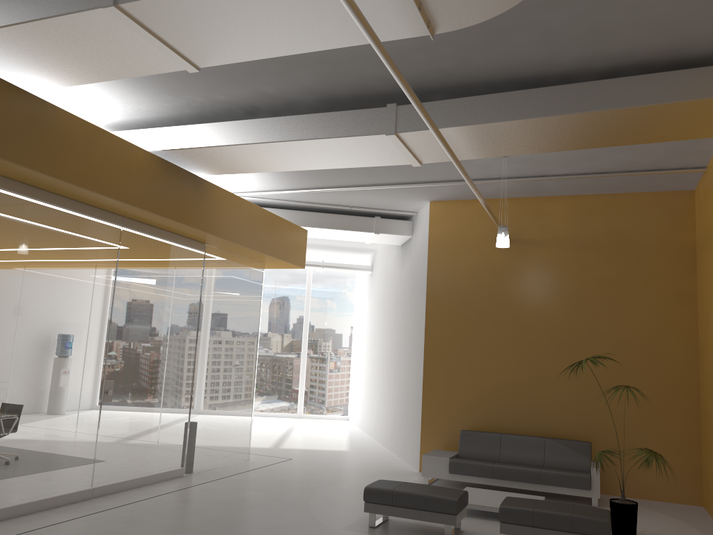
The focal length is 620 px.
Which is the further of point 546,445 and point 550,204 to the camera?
point 550,204

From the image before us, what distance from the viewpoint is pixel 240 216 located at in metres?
9.03

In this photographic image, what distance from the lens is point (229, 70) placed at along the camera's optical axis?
6149mm

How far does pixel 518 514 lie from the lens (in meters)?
5.90

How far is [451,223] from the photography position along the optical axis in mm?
10437

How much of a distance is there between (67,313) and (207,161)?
241 cm

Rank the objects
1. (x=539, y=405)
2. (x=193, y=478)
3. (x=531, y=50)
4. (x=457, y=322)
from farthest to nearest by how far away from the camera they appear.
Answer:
(x=457, y=322) > (x=539, y=405) > (x=193, y=478) > (x=531, y=50)

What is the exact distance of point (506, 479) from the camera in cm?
845

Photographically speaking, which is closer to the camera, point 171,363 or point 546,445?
point 171,363

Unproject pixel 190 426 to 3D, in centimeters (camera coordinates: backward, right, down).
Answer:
(-871, -234, 224)

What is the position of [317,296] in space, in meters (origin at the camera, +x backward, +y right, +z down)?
(-18.24, -1.14, 0.85)

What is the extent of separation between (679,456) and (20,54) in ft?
30.5

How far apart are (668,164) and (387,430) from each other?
7.32 m

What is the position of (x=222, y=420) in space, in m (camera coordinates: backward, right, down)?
(-9.45, -2.05, 2.34)

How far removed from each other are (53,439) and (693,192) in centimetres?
911

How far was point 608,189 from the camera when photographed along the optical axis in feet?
30.7

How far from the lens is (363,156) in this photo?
703 centimetres

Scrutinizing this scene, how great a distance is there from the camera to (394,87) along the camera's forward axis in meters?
6.33

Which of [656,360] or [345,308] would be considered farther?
[345,308]

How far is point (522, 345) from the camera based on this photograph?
9706 mm

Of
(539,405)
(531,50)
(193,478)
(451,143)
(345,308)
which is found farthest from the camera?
(345,308)

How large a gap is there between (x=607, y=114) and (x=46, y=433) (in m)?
6.41

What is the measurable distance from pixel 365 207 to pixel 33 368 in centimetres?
644
